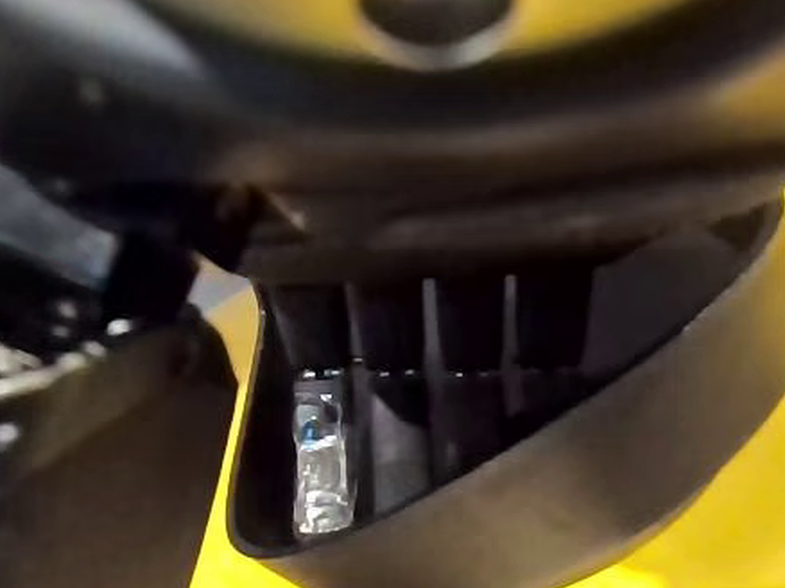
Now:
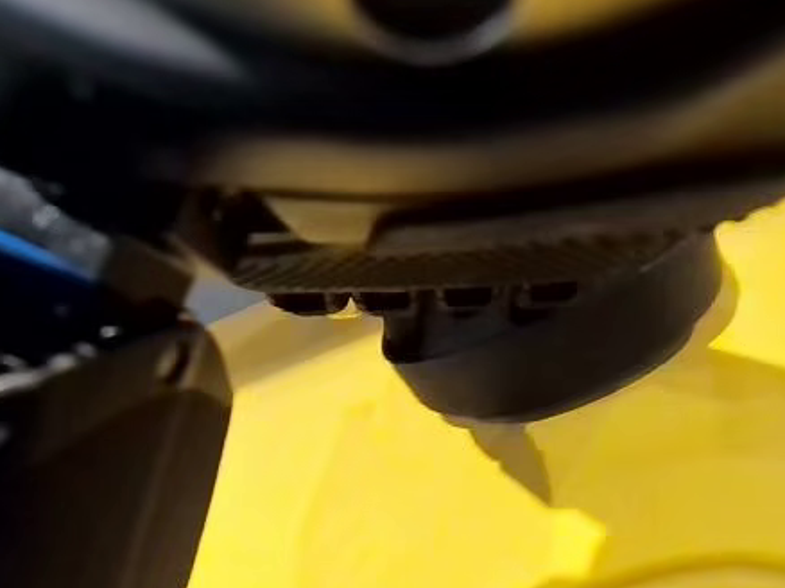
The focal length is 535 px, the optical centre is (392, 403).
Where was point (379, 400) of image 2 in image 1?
hidden
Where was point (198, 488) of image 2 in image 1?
on the gripper
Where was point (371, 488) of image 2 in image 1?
out of view
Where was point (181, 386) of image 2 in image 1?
on the gripper
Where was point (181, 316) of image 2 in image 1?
on the gripper
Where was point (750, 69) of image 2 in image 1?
on the gripper
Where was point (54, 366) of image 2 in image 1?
on the gripper
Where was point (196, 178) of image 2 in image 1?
on the gripper
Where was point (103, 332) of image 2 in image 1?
on the gripper
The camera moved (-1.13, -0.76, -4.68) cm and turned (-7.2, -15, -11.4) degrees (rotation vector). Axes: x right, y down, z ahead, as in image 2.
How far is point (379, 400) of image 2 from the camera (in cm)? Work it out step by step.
In image 1: hidden, so can't triangulate
Estimated depth ≈ 25.4 cm
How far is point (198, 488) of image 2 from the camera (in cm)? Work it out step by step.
In image 1: it moves with the camera, so can't triangulate
Estimated depth ≈ 6.9 cm
